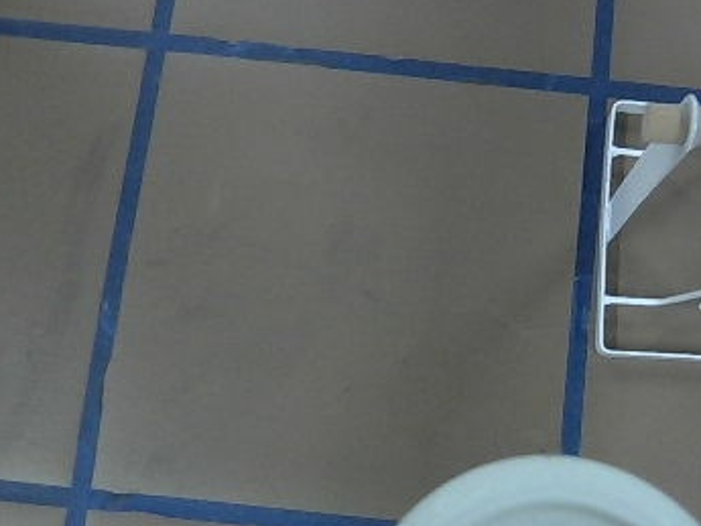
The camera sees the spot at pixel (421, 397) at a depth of 47.2 cm.
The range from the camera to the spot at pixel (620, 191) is 42.8 cm.
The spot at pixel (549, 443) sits 45.9 cm from the camera.
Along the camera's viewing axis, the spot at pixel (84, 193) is 51.1 cm out.
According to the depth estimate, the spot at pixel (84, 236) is 50.7 cm from the camera.
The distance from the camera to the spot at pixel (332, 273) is 48.9 cm.
